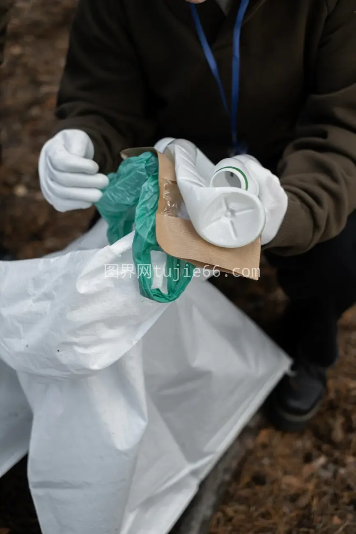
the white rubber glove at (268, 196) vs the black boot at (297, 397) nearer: white rubber glove
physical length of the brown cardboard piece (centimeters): 23.3
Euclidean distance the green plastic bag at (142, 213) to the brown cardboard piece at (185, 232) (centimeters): 6.7
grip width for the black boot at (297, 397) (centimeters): 9.4
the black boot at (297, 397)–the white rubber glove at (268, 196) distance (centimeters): 54.7
